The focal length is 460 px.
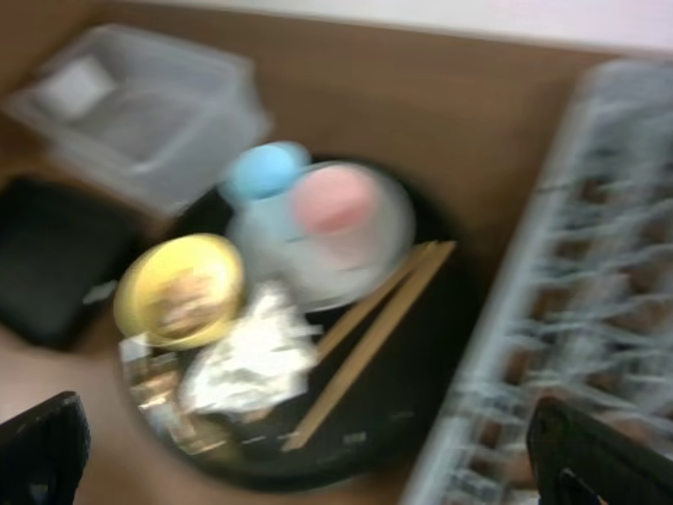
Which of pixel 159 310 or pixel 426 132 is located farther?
pixel 426 132

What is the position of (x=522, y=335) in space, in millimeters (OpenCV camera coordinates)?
(154, 70, 392)

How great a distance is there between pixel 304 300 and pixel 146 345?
16.5 cm

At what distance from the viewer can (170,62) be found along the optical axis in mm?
626

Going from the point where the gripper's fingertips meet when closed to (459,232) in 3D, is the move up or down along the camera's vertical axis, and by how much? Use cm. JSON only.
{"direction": "up", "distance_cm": 5.4}

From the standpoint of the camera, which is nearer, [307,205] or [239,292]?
[307,205]

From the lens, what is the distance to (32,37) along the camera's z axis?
0.84m

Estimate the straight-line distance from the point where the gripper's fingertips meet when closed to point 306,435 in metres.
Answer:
0.32

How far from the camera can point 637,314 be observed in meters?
0.38

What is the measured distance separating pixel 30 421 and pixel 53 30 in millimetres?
1070

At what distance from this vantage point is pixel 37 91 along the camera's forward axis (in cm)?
61.8

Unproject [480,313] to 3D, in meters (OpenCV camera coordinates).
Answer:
(0.129, 0.055, 0.420)

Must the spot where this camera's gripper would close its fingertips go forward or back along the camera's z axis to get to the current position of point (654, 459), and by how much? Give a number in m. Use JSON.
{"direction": "back", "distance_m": 0.025}

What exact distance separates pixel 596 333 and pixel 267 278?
0.994 ft

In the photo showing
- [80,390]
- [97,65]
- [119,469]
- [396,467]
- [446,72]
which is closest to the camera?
[396,467]

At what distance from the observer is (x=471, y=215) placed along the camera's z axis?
1.592 feet

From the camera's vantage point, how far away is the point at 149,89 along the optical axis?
0.72 meters

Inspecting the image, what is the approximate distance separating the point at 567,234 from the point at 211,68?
454 millimetres

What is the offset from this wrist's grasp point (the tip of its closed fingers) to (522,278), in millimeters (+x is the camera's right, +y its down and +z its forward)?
(136, -16, 233)

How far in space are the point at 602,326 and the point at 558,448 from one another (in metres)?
0.34

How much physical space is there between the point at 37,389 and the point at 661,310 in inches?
23.79

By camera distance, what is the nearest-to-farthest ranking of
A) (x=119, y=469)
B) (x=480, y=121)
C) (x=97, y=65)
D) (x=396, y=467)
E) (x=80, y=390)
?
(x=396, y=467) → (x=119, y=469) → (x=80, y=390) → (x=480, y=121) → (x=97, y=65)

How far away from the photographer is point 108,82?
2.291 ft

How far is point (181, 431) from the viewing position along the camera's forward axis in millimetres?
387

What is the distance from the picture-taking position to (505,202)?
1.596 feet

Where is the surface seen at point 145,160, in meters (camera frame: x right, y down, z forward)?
(-0.275, -0.132, 0.632)

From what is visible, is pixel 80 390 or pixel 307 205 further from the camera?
pixel 80 390
